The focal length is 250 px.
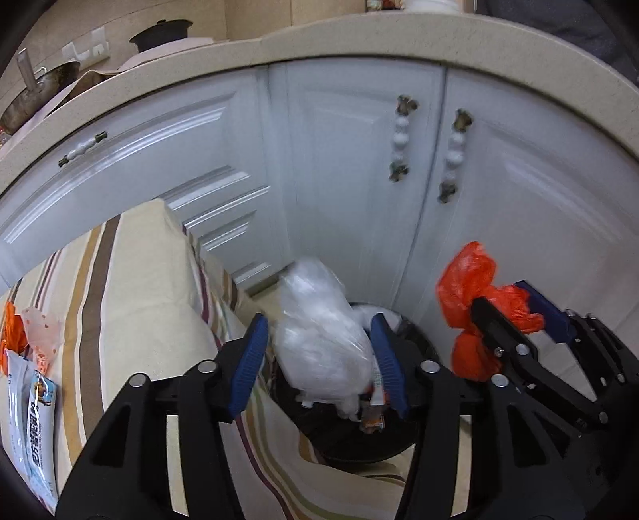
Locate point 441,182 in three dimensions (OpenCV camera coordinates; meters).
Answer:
(0.156, -0.099, 0.283)

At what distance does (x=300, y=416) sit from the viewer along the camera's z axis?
1.099ft

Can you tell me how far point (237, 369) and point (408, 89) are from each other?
327 millimetres

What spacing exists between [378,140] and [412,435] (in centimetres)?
44.8

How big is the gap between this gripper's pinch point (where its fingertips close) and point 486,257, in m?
0.115

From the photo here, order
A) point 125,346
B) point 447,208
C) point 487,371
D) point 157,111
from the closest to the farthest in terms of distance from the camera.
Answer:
point 487,371 < point 125,346 < point 447,208 < point 157,111

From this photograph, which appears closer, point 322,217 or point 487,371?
point 487,371

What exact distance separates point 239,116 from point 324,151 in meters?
0.216

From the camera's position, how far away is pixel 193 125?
0.403 meters

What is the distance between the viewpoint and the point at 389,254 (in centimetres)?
43.5

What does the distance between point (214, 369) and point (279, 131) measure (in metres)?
0.563

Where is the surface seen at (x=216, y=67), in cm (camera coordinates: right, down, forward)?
(-20.2, -37.1, 33.8)

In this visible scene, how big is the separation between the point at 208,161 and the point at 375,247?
0.402 m

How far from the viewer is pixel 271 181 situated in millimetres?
620

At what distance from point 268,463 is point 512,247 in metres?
0.341

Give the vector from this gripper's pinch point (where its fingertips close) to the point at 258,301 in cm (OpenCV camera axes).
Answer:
(-21.8, 11.7, 71.1)

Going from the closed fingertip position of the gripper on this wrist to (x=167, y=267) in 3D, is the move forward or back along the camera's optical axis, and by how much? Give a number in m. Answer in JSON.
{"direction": "forward", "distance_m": 0.065}

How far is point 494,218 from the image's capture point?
24.2 cm

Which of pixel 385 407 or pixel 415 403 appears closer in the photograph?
pixel 415 403

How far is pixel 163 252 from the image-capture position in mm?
209

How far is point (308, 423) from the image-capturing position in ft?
1.062

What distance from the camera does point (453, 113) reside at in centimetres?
21.8

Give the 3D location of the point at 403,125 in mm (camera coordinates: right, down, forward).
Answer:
(98, -158, 250)

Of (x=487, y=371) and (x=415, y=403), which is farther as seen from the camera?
(x=487, y=371)

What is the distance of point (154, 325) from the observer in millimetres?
149

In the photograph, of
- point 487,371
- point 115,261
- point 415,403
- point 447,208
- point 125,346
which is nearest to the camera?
point 415,403

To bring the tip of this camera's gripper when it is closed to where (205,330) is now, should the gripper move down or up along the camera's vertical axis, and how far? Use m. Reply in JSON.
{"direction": "down", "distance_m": 0.023}
